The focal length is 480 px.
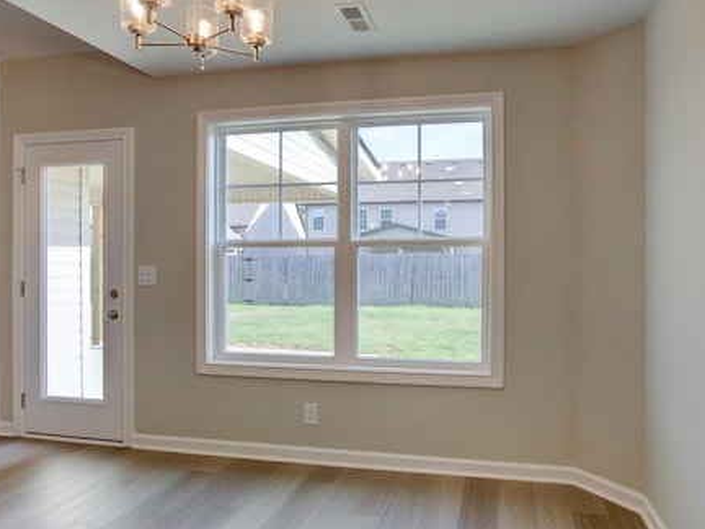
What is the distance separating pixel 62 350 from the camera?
143 inches

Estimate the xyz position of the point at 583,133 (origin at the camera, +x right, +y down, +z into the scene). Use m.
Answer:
(1.29, -0.73, 2.55)

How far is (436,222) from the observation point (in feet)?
9.59

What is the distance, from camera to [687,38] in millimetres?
1762

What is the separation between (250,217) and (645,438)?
2660mm

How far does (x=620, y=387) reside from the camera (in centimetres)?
243

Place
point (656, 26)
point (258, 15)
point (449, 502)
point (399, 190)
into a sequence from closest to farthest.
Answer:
point (258, 15) → point (656, 26) → point (449, 502) → point (399, 190)

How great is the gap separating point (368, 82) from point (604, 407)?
232cm

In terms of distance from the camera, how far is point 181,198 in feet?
10.9

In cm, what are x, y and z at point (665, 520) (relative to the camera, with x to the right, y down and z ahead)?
(140, 114, 204)

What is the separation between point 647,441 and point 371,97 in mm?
2440

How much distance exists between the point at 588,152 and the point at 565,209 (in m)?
0.33

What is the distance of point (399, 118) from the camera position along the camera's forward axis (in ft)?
9.77

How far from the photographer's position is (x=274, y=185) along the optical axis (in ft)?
10.6

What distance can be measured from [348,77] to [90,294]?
2327 mm

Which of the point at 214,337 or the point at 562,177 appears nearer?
the point at 562,177

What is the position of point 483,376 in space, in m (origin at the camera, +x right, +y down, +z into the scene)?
(0.78, 0.65, 2.78)

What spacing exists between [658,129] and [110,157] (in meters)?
3.36

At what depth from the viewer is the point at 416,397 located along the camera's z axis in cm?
290

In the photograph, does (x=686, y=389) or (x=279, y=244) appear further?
(x=279, y=244)

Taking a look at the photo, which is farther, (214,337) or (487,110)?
(214,337)

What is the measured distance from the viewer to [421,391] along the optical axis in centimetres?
289

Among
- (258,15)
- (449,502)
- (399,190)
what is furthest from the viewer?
(399,190)
